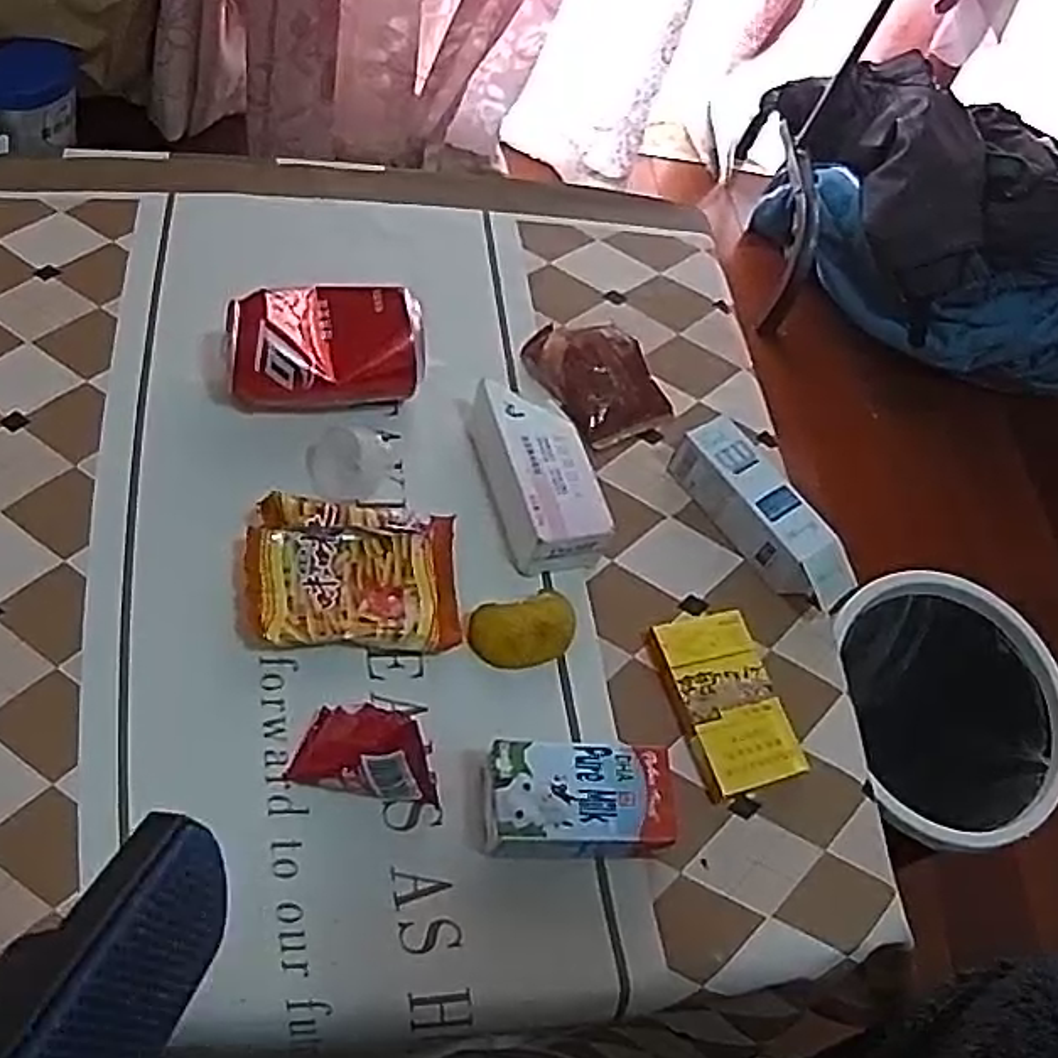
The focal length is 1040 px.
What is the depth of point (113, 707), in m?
0.427
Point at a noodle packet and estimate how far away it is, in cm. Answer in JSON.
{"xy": [351, 586], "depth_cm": 49.4}
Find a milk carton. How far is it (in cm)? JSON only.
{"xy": [576, 800], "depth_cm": 44.8}
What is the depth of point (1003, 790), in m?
0.850
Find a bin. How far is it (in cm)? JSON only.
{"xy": [959, 699], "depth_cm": 93.4}
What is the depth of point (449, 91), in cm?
120.9
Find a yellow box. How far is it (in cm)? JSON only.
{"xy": [726, 704], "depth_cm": 52.8}
